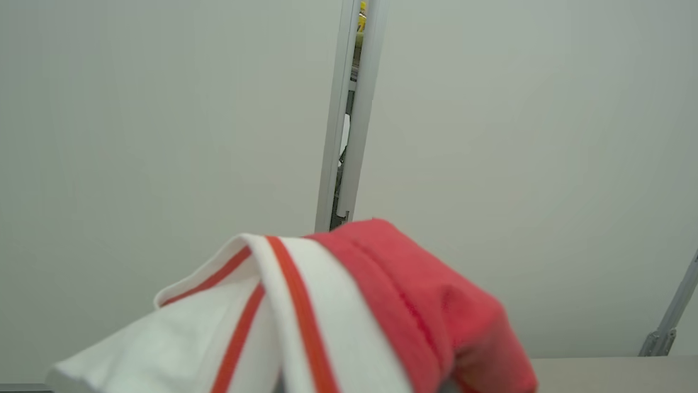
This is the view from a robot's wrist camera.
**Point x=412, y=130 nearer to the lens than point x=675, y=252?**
yes

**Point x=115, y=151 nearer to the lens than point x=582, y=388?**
no

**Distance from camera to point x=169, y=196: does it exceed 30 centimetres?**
yes

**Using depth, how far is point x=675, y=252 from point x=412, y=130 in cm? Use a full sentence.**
The distance from point x=675, y=252 to point x=412, y=130 is 87.1 centimetres.

